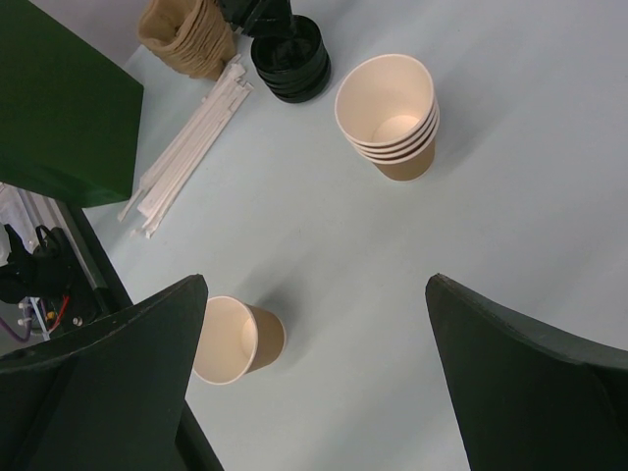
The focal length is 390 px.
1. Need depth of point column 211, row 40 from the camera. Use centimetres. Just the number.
52.4
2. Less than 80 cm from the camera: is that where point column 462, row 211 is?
yes
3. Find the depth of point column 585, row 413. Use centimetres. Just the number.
6.2
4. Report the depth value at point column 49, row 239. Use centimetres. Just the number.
63.6
